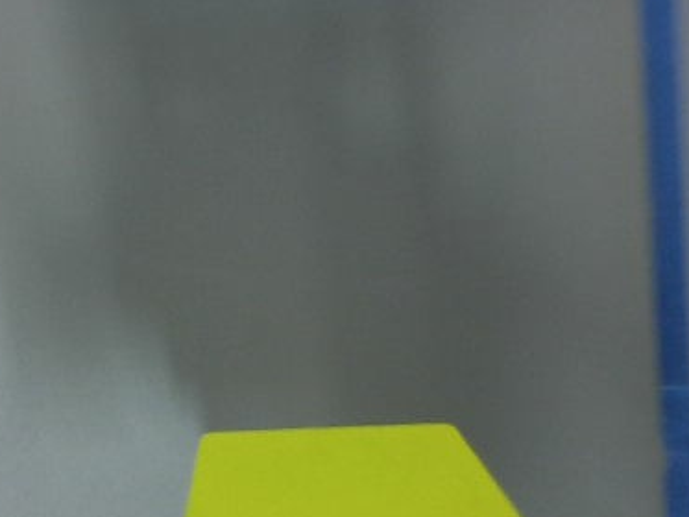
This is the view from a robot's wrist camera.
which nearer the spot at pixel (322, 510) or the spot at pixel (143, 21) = spot at pixel (322, 510)
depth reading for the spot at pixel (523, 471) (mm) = 240
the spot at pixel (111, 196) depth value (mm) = 222
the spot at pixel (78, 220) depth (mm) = 222
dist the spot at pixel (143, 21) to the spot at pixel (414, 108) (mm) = 74
